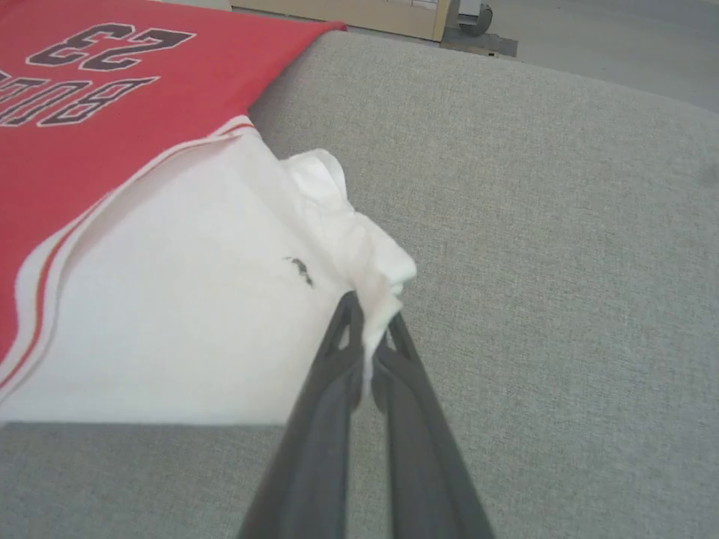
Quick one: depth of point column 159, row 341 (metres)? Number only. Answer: 0.150
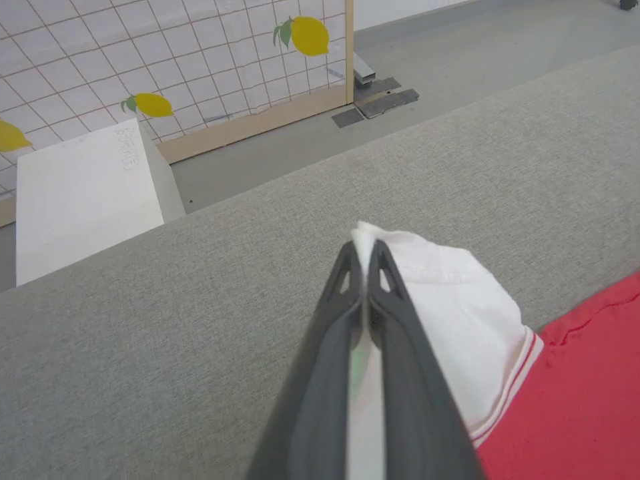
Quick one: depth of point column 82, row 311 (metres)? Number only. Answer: 0.234
